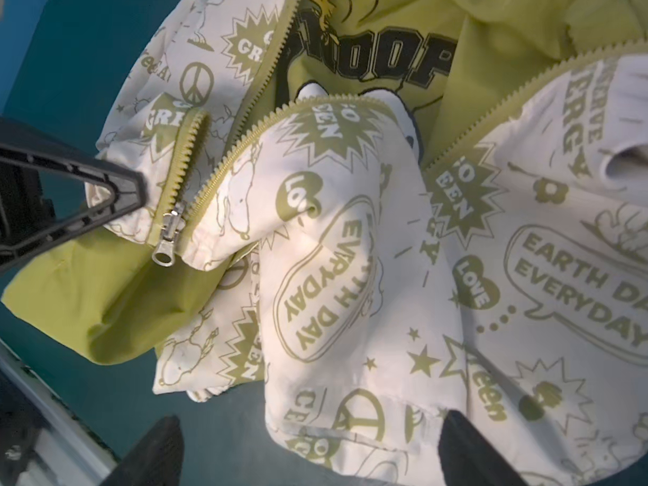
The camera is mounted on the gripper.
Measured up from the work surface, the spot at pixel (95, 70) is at 0.00 m.
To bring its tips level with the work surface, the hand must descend 0.16 m.
